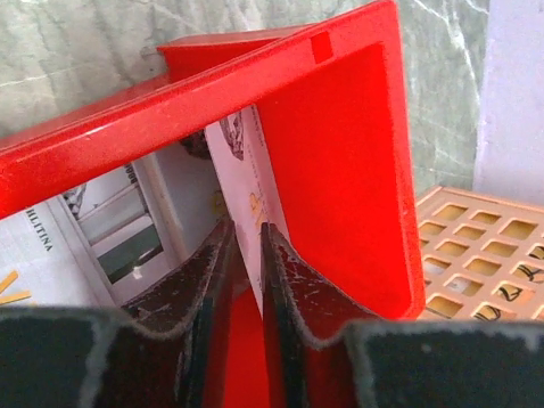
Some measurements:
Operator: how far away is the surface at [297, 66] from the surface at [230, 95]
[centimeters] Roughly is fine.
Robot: About 2 centimetres
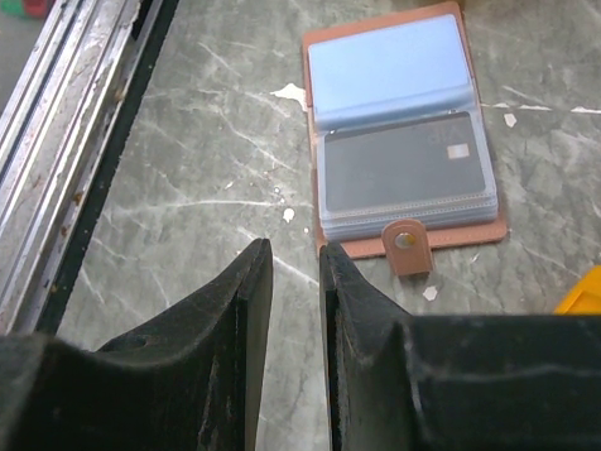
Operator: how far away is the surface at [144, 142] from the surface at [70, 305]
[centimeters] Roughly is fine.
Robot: About 12 centimetres
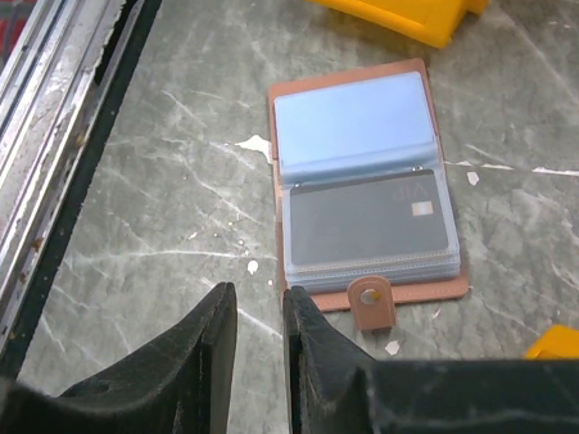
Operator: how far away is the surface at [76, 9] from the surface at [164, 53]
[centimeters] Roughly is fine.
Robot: About 11 centimetres
